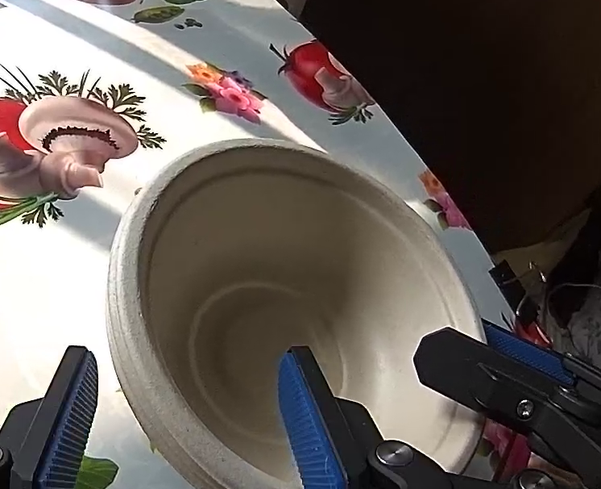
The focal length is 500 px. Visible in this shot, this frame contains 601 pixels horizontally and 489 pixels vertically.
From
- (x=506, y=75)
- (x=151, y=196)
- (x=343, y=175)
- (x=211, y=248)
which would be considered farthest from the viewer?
(x=506, y=75)

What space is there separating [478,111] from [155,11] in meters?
0.752

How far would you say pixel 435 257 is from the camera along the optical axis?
0.190m

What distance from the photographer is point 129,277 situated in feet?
0.394

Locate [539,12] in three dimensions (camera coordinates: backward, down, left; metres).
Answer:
(-0.772, -0.410, -0.468)

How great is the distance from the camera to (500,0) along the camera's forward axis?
0.803 m

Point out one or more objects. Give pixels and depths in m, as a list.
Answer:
- stacked bowls (292, 305): 0.191 m

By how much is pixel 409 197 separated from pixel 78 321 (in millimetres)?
238

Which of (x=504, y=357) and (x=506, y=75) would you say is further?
(x=506, y=75)

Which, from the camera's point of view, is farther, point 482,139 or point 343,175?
point 482,139

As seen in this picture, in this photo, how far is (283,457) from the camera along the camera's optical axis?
0.505 ft

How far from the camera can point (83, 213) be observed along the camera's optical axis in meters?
0.188

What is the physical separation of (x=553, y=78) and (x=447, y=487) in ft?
3.032

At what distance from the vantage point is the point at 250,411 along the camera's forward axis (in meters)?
0.162

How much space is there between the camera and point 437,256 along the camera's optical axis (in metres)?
0.190

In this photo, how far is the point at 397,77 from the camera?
969mm

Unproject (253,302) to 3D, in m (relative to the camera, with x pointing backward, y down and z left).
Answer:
(-0.182, 0.021, 0.017)

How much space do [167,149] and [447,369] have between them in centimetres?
16.7
